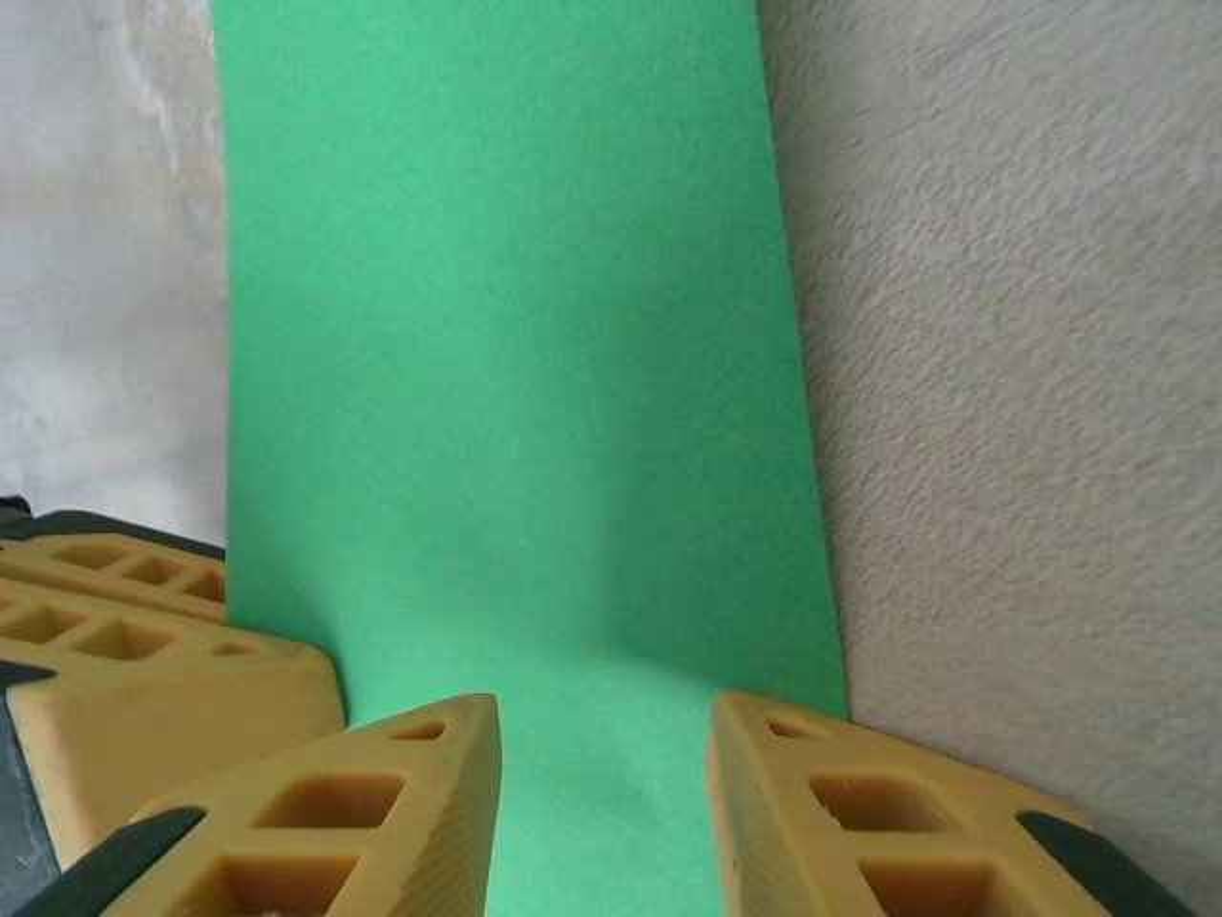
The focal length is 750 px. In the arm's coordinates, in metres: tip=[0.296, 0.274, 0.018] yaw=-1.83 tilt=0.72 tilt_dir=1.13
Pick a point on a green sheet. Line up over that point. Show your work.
Green sheet: at (524, 469)
Spot straight below the gripper: (640, 703)
Offset right in the image ≈ -0.019 m
Offset up in the image ≈ 0.028 m
Image right, in the arm's axes = (cos(yaw), sin(yaw)) = (cos(-1.83), sin(-1.83)) = (-0.256, -0.967)
Image up, in the arm's axes = (-sin(yaw), cos(yaw)) = (0.967, -0.256)
Move = offset right × image right + offset up × image up = -0.019 × (-0.256, -0.967) + 0.028 × (0.967, -0.256) = (0.032, 0.011) m
Goal = tip + move = (0.296, 0.274) + (0.032, 0.011) = (0.328, 0.285) m
Distance to move = √(0.032² + 0.011²) = 0.034 m
Lined up before the move (within 0.02 m)? 0.034 ≥ 0.02, so no
